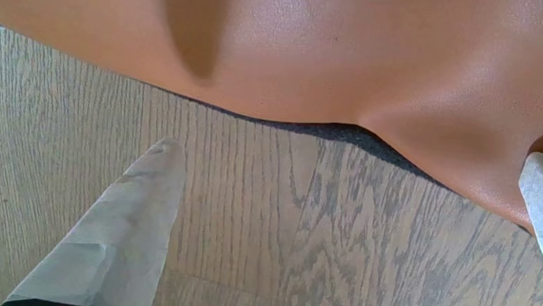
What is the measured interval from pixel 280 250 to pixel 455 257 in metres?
0.13

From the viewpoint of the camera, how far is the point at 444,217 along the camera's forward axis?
0.30 meters

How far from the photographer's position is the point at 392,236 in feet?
1.03

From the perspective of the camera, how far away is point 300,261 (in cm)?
33.9

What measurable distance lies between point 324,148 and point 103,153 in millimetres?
162

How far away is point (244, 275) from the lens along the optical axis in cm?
35.6

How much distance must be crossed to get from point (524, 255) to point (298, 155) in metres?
0.18

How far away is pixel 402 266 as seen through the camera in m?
0.32

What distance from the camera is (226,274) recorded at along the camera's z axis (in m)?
0.36

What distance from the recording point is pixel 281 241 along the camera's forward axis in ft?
1.10

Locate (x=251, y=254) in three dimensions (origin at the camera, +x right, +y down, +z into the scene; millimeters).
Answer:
(-15, 79, 345)

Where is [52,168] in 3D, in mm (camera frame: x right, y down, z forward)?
(-164, 13, 353)

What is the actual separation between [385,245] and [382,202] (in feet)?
0.12

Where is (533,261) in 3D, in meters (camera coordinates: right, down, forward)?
(0.191, 0.079, 0.304)

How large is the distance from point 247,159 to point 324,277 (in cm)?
11.2

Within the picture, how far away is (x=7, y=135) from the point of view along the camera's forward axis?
0.35m

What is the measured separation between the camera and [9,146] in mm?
352

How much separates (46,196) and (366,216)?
249 millimetres
